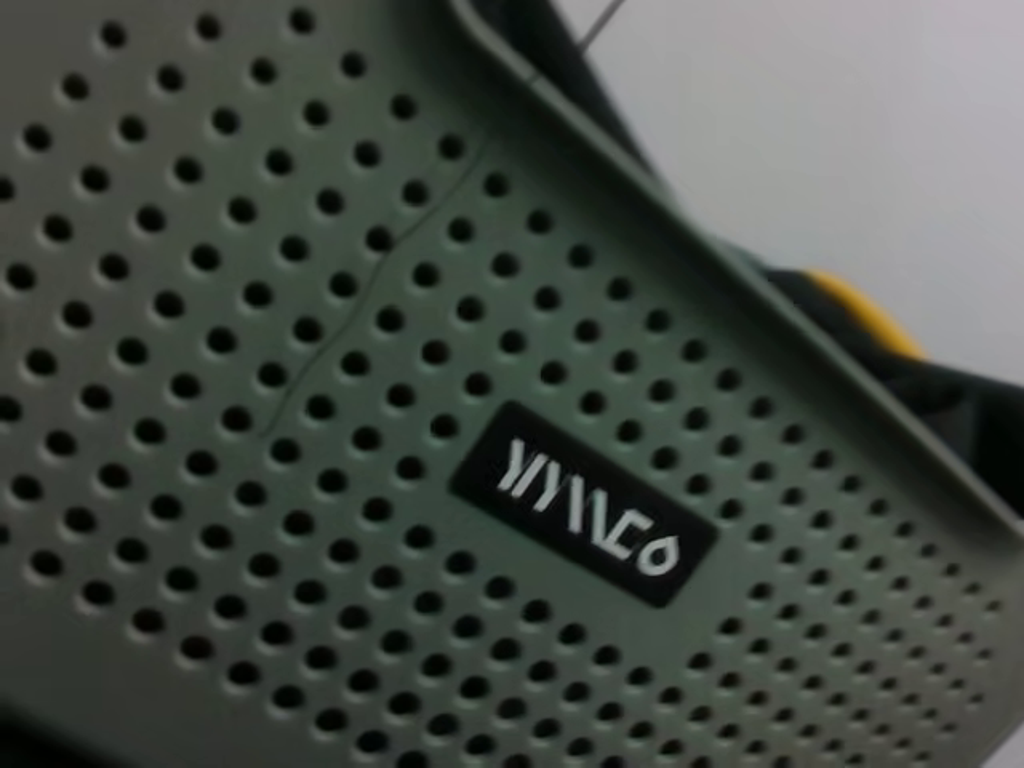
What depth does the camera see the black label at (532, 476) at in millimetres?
180 mm
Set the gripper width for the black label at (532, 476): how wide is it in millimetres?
20 mm
